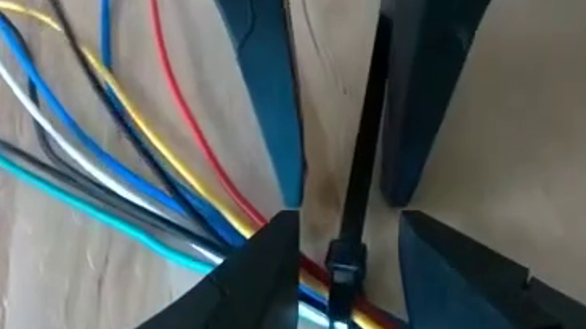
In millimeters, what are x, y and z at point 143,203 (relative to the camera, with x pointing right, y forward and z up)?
(-39, 137, -10)

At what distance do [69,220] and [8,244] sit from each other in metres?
0.018

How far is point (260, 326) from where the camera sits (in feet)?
0.202

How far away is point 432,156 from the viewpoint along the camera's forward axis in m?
0.124

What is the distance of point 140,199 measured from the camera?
0.138 m

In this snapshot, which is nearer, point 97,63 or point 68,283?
point 68,283

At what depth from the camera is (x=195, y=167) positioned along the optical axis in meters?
0.139

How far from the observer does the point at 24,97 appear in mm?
166

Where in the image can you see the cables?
[87,125]

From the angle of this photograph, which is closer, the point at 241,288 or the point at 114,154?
the point at 241,288

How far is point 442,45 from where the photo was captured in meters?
0.099

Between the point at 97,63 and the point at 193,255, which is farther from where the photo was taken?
the point at 97,63

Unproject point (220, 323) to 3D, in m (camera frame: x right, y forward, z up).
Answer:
(-0.008, 0.061, -0.018)

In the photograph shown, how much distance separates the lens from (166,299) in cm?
12.3

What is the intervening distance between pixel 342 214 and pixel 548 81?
0.200 ft

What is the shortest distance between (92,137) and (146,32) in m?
0.040

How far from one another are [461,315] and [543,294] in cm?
1.1

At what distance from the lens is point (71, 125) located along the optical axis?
0.156 meters
